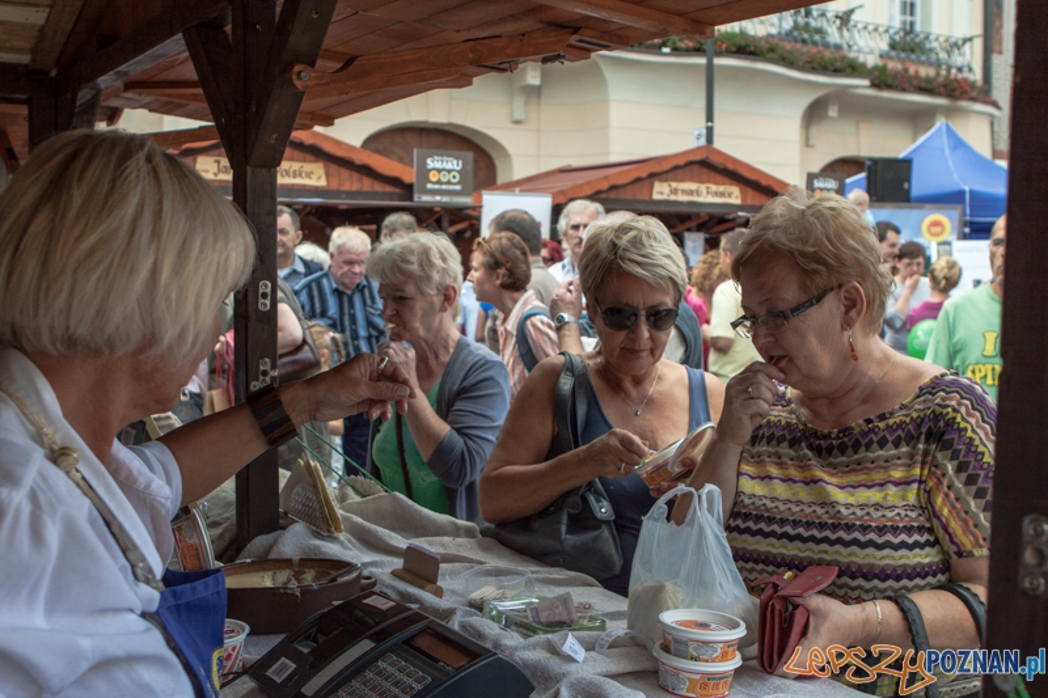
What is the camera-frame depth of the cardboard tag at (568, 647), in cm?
162.8
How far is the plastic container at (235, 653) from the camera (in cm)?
173.8
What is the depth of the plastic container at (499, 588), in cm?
212.9
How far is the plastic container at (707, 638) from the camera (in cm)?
150.0
